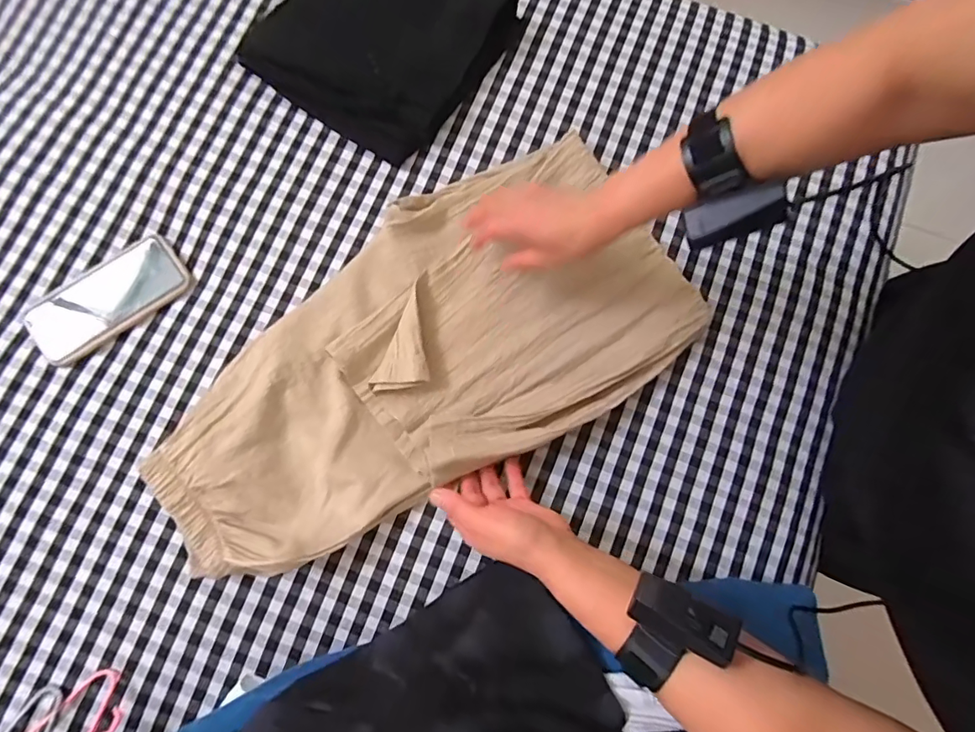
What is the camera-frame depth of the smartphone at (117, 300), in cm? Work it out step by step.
Edge pixels: (34, 344), (177, 254)
True span across the line of sight ≈ 18.8 cm
Span in the image = √((177 − 34)² + (344 − 254)²) = 169 px
Focal length ≈ 500 px
Depth = focal length × true span / span in the image = 500 × 18.8 / 169 = 55.6 cm
